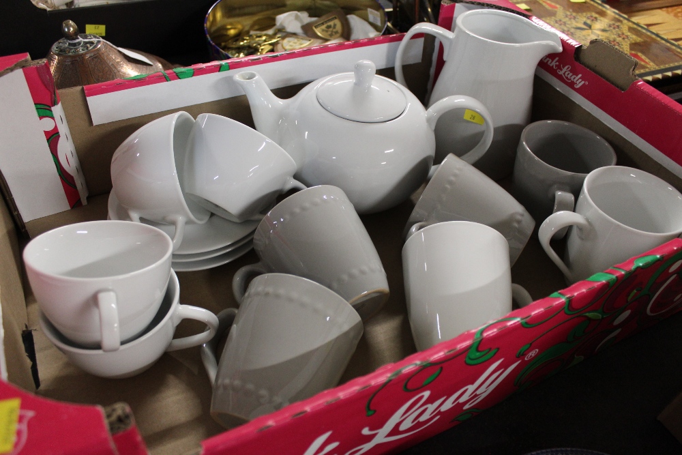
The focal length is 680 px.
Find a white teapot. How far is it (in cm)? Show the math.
Position in the image: (357, 134)
Edges: (252, 113), (479, 156)
Size in pixels = √((479 - 252)² + (156 - 113)²) = 231 px
Real size ≈ 20.8 cm
Distance = focal length · real size / size in pixels = 680 · 20.8 / 231 = 61.2 cm
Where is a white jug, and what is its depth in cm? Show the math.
Position in the image: (487, 79)
Edges: (477, 168), (494, 9)
Size in pixels = √((494 - 477)² + (168 - 9)²) = 160 px
Real size ≈ 15.9 cm
Distance = focal length · real size / size in pixels = 680 · 15.9 / 160 = 67.6 cm
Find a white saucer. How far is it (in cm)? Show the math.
Position in the image: (194, 232)
Edges: (110, 215), (251, 235)
Size in pixels = √((251 - 110)² + (235 - 215)²) = 142 px
Real size ≈ 13.0 cm
Distance = focal length · real size / size in pixels = 680 · 13.0 / 142 = 62.3 cm
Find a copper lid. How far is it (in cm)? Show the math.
Position in the image: (96, 60)
Edges: (47, 56), (171, 67)
Size in pixels = √((171 - 47)² + (67 - 56)²) = 124 px
Real size ≈ 15.1 cm
Distance = focal length · real size / size in pixels = 680 · 15.1 / 124 = 82.8 cm
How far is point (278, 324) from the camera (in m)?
0.485
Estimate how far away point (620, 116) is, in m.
0.648
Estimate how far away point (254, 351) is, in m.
0.481
